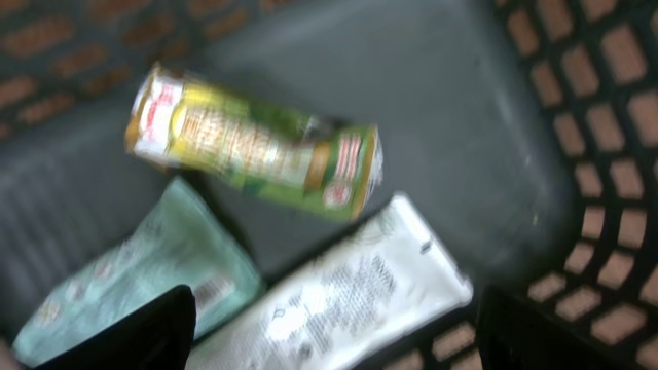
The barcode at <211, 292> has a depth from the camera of 19.7 centimetres.
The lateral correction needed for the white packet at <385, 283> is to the right.
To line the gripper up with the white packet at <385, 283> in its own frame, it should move 3.3 centimetres right and 6.8 centimetres down.
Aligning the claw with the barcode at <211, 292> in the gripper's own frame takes 7.0 centimetres left and 7.1 centimetres down.
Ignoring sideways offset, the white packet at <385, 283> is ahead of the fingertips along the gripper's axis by 8.3 centimetres.
